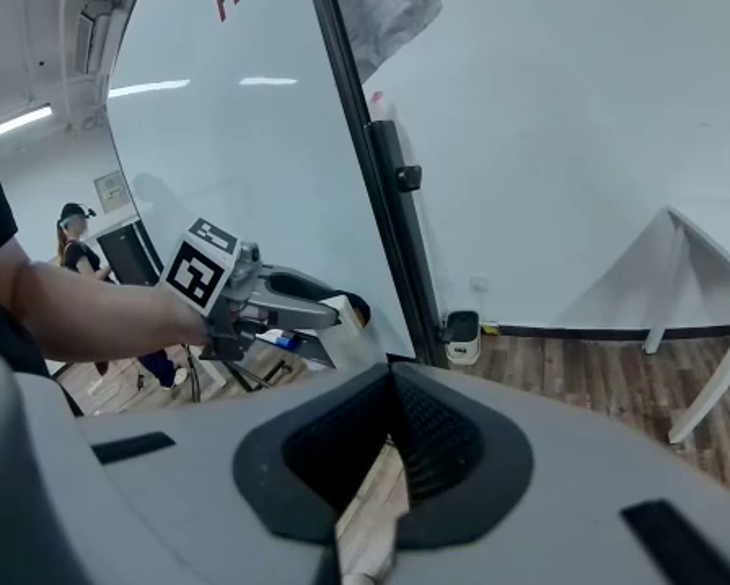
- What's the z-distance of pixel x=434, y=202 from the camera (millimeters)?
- 1077 millimeters.
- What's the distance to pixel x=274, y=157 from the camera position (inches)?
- 10.9 inches.
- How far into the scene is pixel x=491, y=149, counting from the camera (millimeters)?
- 808 millimeters.
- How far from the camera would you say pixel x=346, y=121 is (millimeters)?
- 202 millimeters.
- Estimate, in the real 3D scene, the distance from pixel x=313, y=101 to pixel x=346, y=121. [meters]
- 0.048 meters.
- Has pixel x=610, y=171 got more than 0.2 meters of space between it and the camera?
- Yes.
